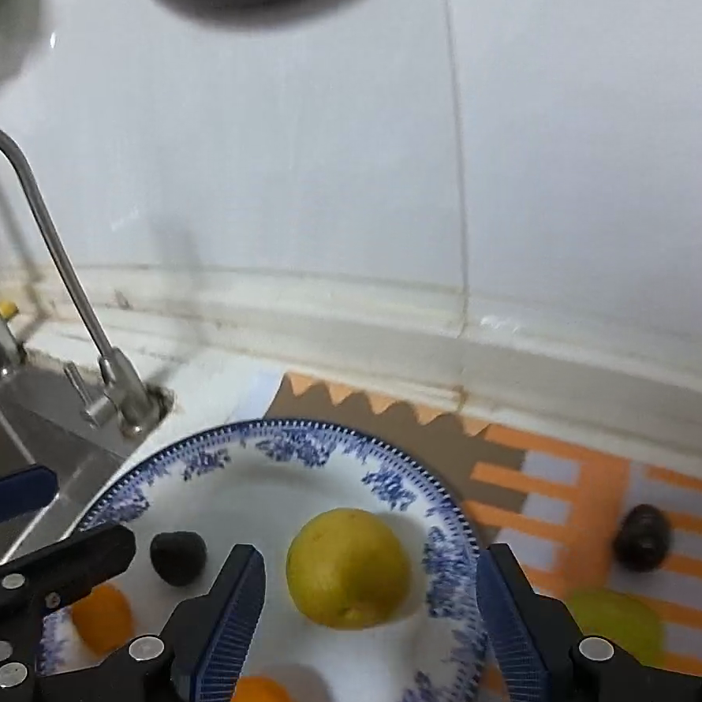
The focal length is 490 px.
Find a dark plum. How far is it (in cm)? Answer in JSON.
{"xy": [180, 558], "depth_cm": 20.5}
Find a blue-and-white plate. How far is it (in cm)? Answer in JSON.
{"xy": [441, 535], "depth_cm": 20.8}
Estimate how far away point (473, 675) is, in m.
0.16
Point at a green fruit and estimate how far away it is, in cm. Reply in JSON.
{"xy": [615, 621], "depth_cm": 13.5}
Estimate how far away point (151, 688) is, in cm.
6.6
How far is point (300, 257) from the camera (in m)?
0.29
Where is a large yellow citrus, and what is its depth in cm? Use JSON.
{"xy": [348, 565], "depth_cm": 16.6}
